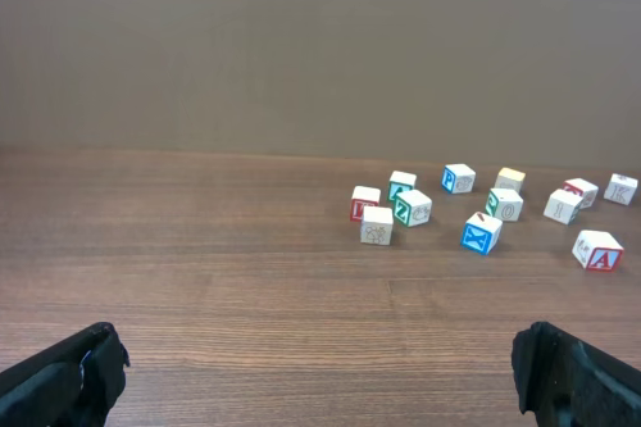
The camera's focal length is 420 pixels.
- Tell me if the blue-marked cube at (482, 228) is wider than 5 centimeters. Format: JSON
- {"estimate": false}
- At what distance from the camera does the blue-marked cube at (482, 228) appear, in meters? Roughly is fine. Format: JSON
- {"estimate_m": 0.43}
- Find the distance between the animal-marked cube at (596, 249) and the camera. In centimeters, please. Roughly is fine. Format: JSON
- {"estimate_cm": 41}
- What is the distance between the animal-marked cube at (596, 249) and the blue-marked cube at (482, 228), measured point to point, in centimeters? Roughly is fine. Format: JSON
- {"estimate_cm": 11}
